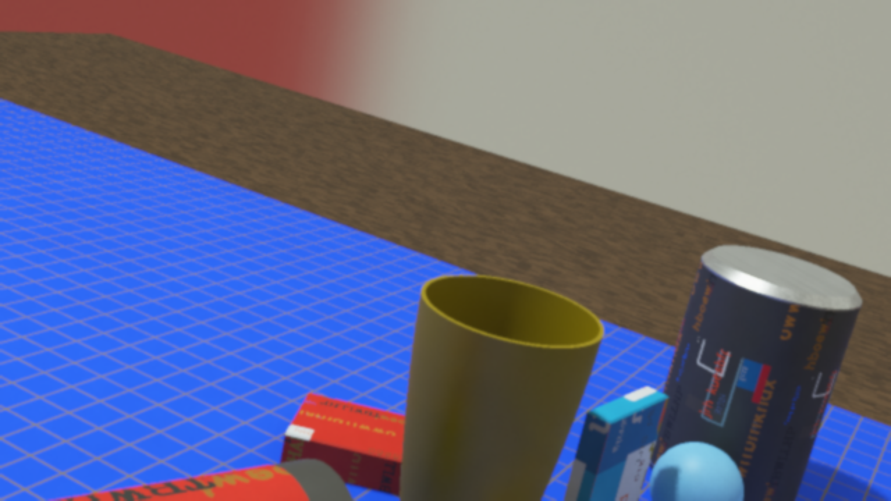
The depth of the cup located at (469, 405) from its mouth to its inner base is 4.0 inches.
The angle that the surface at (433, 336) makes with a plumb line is 2°.
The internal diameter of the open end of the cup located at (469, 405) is 2.5 inches.
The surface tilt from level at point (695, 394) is 90°.
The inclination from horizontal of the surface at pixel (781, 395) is 90°.
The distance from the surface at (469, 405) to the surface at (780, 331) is 6.9 inches.
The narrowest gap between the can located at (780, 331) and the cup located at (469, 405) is 4.1 inches.
